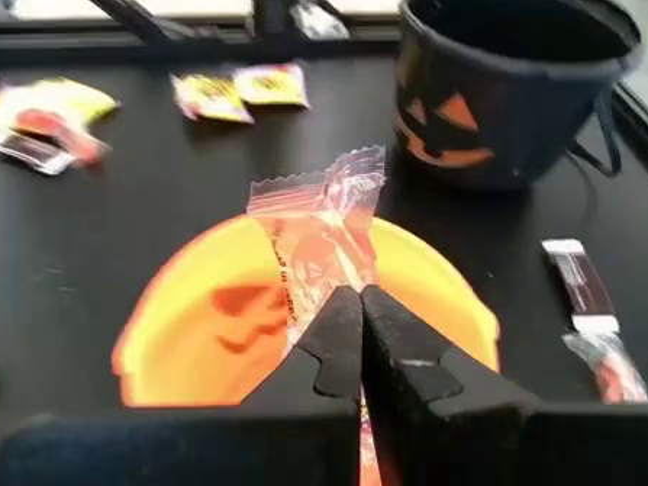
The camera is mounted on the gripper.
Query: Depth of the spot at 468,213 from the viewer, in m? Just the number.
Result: 0.402
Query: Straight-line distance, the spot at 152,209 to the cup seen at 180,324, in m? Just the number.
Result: 0.191
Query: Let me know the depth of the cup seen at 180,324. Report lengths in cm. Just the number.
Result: 22.1
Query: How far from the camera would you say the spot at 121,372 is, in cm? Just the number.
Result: 29.3
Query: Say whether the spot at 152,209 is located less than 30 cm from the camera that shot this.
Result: No
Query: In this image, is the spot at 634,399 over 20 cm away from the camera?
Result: Yes
